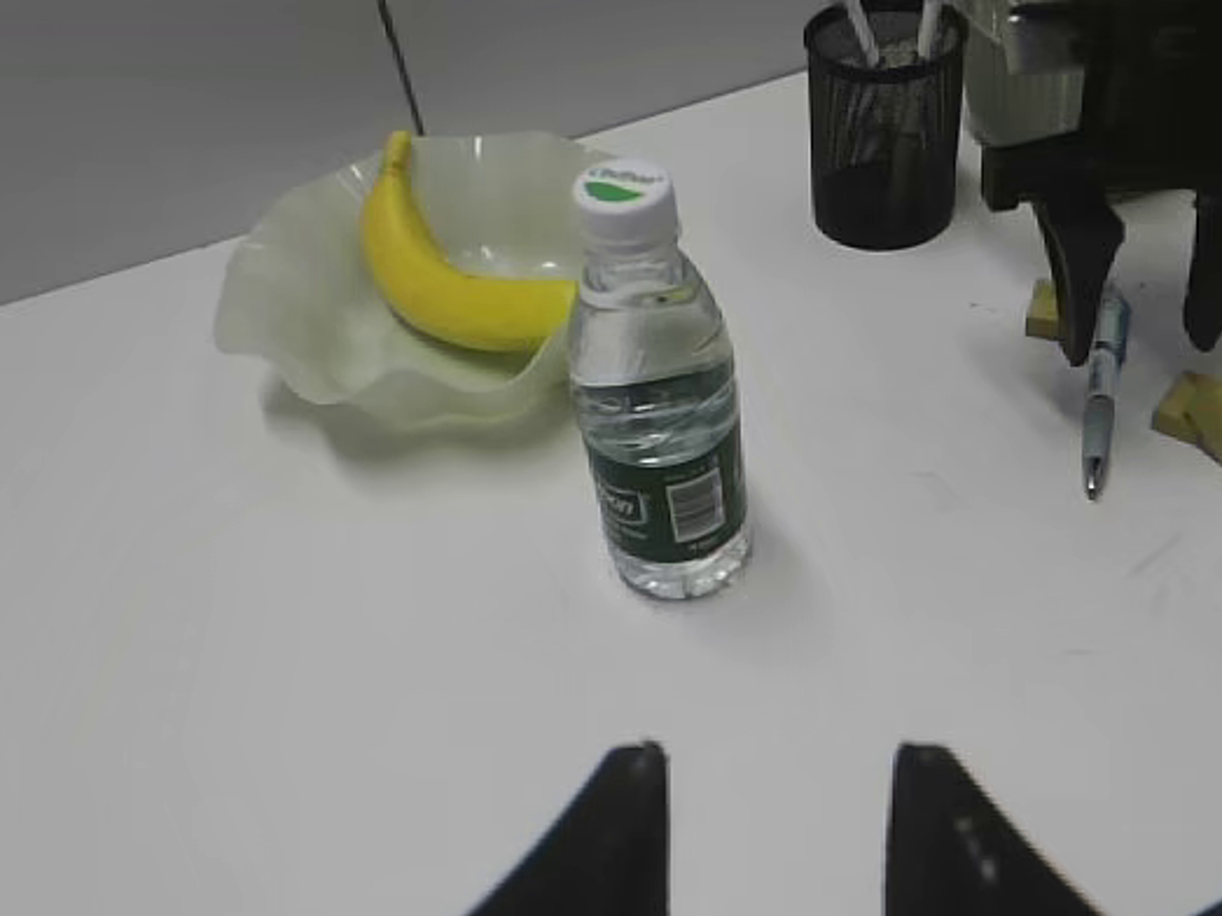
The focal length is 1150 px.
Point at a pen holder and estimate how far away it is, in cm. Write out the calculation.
Pixel: (884, 129)
Opposite edges: (809, 126), (959, 126)
Span in the image = 959 - 809 = 150 px
Real span ~ 7.5 cm
Depth = focal length * real span / span in the image = 1150 * 7.5 / 150 = 57.5 cm
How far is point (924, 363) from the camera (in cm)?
54.4
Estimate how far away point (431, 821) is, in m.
0.396
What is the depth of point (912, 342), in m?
0.555
